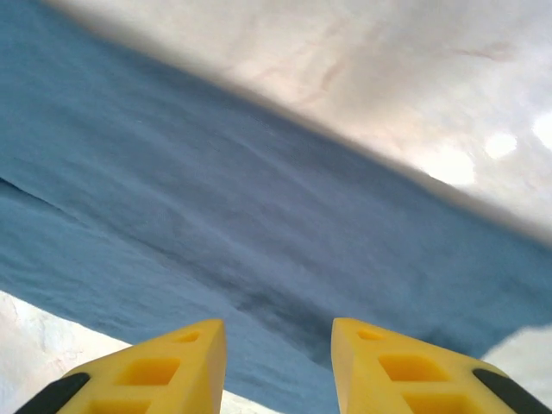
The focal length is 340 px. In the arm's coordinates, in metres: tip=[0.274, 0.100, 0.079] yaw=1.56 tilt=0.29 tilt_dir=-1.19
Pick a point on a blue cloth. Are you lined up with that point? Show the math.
Blue cloth: at (166, 206)
Where the gripper would land: (319, 204)
Offset right in the image ≈ -0.080 m
Offset up in the image ≈ -0.014 m
Image right, in the arm's axes = (cos(yaw), sin(yaw)) = (cos(1.56), sin(1.56)) = (0.011, 1.000)
Image up, in the arm's axes = (-sin(yaw), cos(yaw)) = (-1.000, 0.011)
Move = offset right * image right + offset up * image up = -0.080 * (0.011, 1.000) + (-0.014) * (-1.000, 0.011) = (0.013, -0.080) m
Target = tip + move = (0.274, 0.100) + (0.013, -0.080) = (0.287, 0.020) m
Length of the move = sqrt(0.013^2 + (-0.080)^2) = 0.081 m
Lined up (within 0.02 m)? 0.081 >= 0.02, so no
